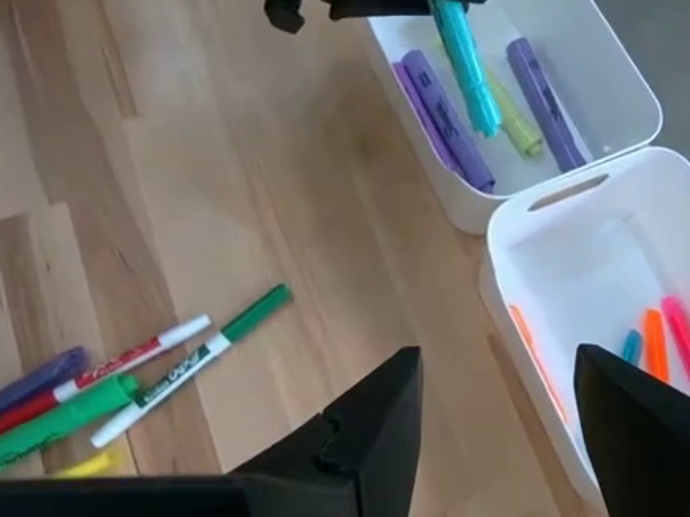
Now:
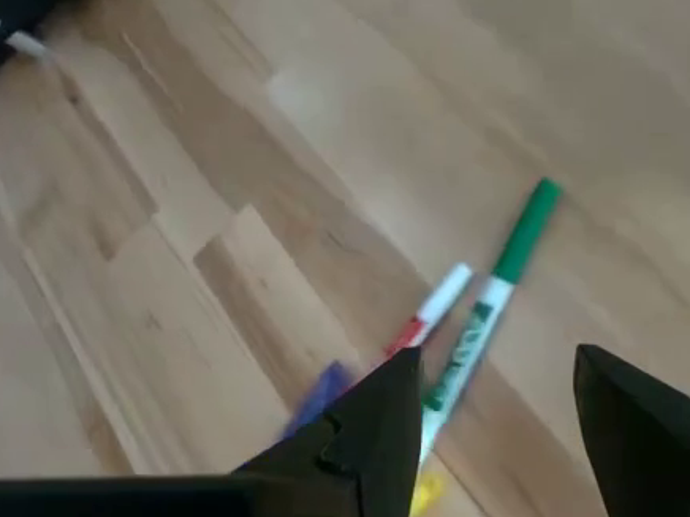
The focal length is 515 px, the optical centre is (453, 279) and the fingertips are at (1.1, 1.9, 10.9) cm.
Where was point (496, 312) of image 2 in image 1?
[211, 355]
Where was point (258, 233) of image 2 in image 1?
[62, 226]
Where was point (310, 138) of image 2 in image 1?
[141, 180]
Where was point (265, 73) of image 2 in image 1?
[128, 113]
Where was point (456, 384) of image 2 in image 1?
[163, 393]
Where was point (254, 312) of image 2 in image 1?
[29, 284]
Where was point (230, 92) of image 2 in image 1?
[92, 112]
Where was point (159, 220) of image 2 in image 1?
out of view
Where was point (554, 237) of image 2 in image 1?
[273, 322]
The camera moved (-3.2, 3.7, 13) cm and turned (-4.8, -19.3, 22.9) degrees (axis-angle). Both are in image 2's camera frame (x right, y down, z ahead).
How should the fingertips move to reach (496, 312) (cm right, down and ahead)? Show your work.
In image 1: (211, 355)
Lens distortion: small
With the camera's turn undone = (211, 355) rotated by (4.8, 19.3, -22.9) degrees = (432, 355)
Shift in x = 432 - 496 = -64 px
Pixels from centre = 432 - 453 = -21 px
Depth = (focal length · move right - pixels from centre · move ahead) / shift = (515 · (-3.2) - (-21) · 13) / (-64) = (-1648 - (-273)) / (-64) = -1375 / (-64) = 21.5 cm
Right of the camera = (x - centre x) · depth / focal length = (496 - 453) · 21.5 / 515 = 1.8 cm
Down from the camera = (y - centre y) · depth / focal length = (312 - 279) · 21.5 / 515 = 1.4 cm
From the fingertips = (right, down, depth) - fingertips = (1.8, 1.4, 21.5) - (1.1, 1.9, 10.9) = (0.7, -0.5, 10.6) cm
Is that point where the fingertips would close? no
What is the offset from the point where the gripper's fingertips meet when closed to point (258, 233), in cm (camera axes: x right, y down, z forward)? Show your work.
In image 1: (62, 226)
Lens distortion: small
With the camera's turn undone = (62, 226) rotated by (4.8, 19.3, -22.9) degrees = (284, 296)
Shift in y = 296 - 233 = 63 px
Pixels from centre = 296 - 279 = 17 px
Depth = (focal length · move down - pixels from centre · move ahead) / shift = (515 · 3.7 - 17 · 13) / 63 = (1905.5 - 221) / 63 = 1684.5 / 63 = 26.7 cm
Right of the camera = (x - centre x) · depth / focal length = (258 - 453) · 26.7 / 515 = -10.1 cm
Down from the camera = (y - centre y) · depth / focal length = (233 - 279) · 26.7 / 515 = -2.4 cm
From the fingertips = (right, down, depth) - fingertips = (-10.1, -2.4, 26.7) - (1.1, 1.9, 10.9) = (-11.2, -4.3, 15.8) cm
Is that point where the fingertips would close? no
